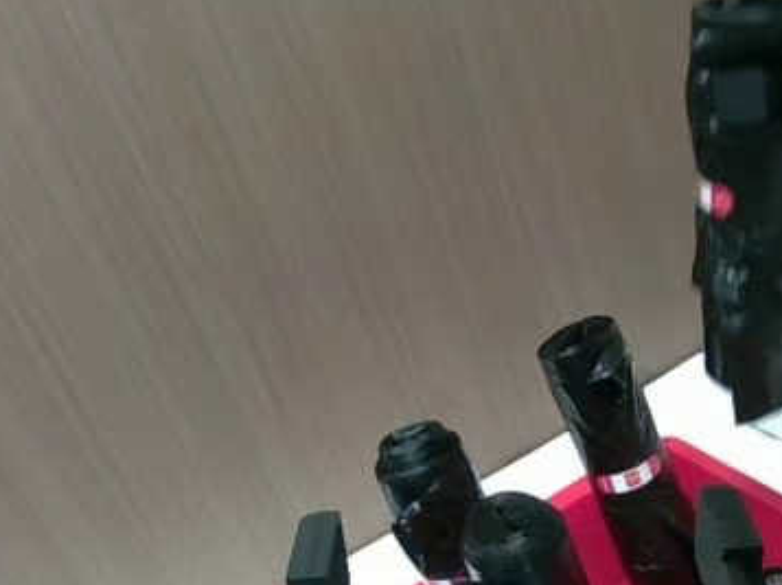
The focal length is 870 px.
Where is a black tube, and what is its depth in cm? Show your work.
Position in the image: (585, 360)
Edges: (591, 486), (667, 455)
Size in the image = sqrt((667 - 591)^2 + (486 - 455)^2) = 82 px
Physical size: about 4.0 cm
Depth = focal length * physical size / size in the image = 870 * 4.0 / 82 = 42.4 cm
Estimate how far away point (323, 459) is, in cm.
57.1
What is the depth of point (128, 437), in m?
0.512
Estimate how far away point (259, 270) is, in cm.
53.5
